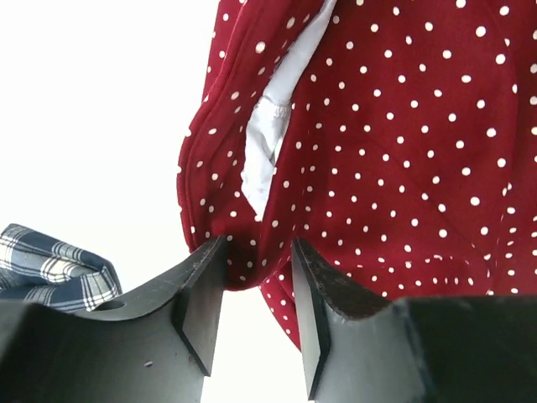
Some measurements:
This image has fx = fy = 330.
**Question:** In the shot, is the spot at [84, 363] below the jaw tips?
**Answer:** yes

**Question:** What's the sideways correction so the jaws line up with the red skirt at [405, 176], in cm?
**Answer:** 6.9 cm to the right

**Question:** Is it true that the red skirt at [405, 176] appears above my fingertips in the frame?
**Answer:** yes

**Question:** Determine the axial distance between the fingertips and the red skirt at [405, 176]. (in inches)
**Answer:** 1.0 in

